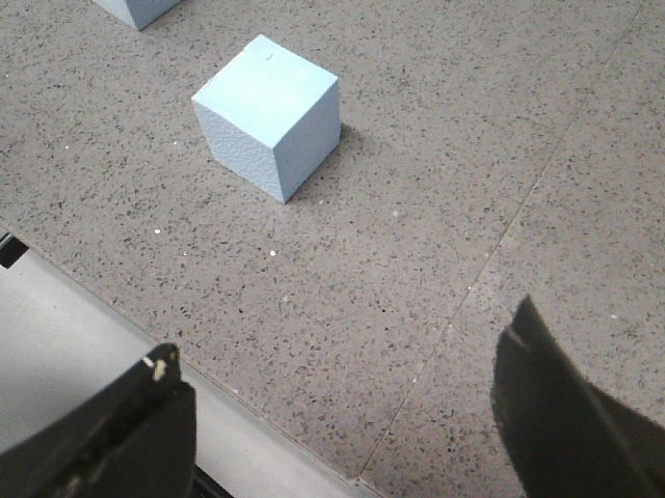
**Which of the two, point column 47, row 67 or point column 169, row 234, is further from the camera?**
That would be point column 47, row 67.

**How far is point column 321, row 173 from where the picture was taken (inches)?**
13 inches or so.

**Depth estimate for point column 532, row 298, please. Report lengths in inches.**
Roughly 11 inches from the viewpoint.

